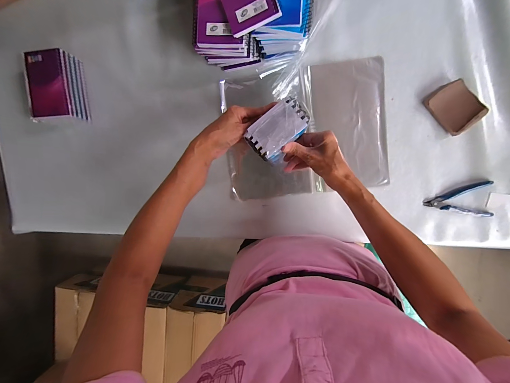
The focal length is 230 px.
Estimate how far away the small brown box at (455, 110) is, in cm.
42.4
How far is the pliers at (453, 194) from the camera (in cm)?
44.0
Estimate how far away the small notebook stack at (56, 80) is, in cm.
48.5
